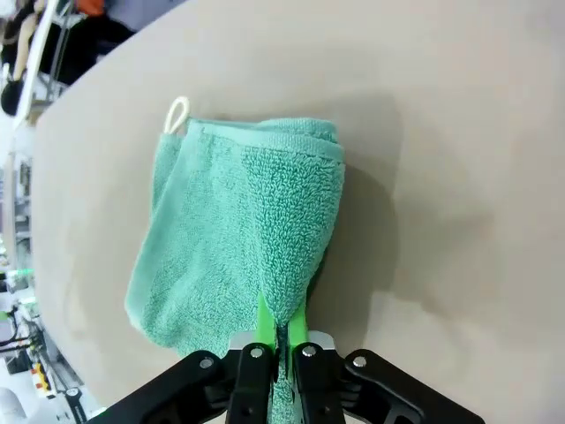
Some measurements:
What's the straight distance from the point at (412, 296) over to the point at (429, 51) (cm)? approximately 13.1 centimeters
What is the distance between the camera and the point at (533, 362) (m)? approximately 0.114 meters
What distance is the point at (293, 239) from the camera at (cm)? approximately 12.6 centimeters
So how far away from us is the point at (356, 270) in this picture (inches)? approximately 6.8 inches
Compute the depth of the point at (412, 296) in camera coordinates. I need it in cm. approximately 15.5 centimeters
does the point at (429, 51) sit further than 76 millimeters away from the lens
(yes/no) yes
